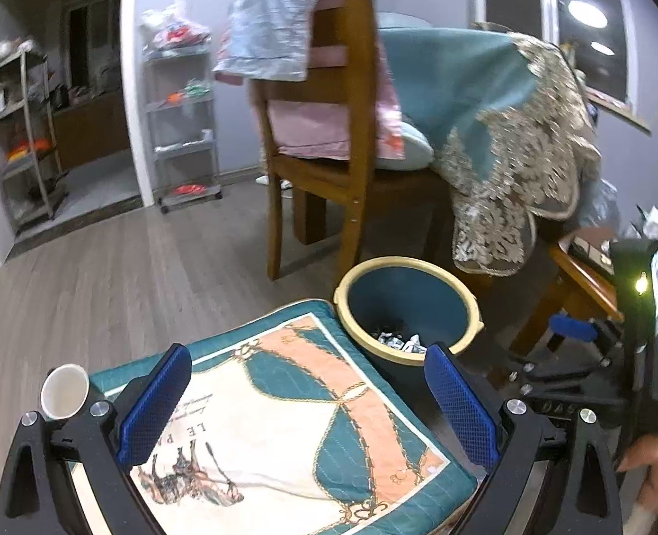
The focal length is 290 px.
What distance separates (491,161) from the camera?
41.7 cm

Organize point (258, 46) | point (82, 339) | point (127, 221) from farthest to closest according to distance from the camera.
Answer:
point (127, 221) → point (82, 339) → point (258, 46)

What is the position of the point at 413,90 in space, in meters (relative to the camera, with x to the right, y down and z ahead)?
(0.181, -0.361, 0.503)

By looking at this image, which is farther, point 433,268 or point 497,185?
point 433,268

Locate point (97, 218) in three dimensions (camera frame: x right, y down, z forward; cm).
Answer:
(-133.4, -28.7, 128.3)

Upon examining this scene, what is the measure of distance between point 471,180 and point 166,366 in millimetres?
572

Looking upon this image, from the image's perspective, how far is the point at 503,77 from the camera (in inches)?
12.97

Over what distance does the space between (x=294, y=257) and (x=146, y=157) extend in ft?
3.32

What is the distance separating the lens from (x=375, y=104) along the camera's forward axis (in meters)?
0.42

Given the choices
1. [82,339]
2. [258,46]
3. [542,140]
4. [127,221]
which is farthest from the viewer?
[127,221]

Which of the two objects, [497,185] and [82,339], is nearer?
[497,185]

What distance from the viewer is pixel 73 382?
232 millimetres

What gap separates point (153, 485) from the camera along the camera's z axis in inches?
9.17

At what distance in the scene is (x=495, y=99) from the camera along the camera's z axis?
363 millimetres

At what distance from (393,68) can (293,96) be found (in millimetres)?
222

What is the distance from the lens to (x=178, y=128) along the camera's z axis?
126.8 cm

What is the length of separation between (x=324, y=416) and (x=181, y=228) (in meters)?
1.14

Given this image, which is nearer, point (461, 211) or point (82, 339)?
point (461, 211)

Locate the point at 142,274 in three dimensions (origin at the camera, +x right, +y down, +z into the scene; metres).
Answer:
(-0.683, 0.026, 0.916)

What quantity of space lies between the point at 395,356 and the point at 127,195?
192.1 cm

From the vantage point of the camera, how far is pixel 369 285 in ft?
1.95

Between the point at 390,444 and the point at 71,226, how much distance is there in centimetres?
189.5

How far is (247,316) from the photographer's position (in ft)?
2.63
